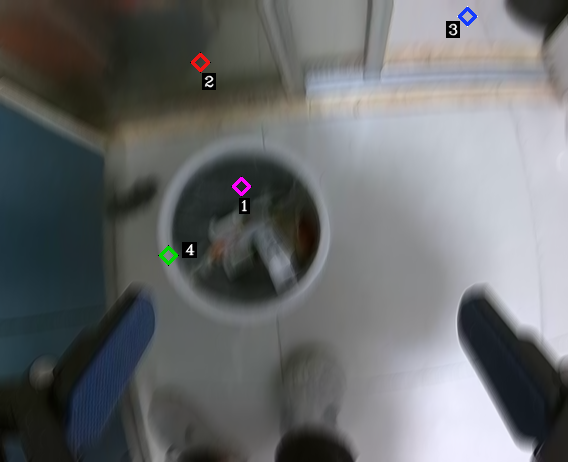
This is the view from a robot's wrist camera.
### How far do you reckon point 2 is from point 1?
0.265 metres

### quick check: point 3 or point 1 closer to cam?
point 1

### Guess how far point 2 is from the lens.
0.648 metres

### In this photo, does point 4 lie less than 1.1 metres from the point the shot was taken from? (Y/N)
Y

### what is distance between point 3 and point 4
0.908 metres

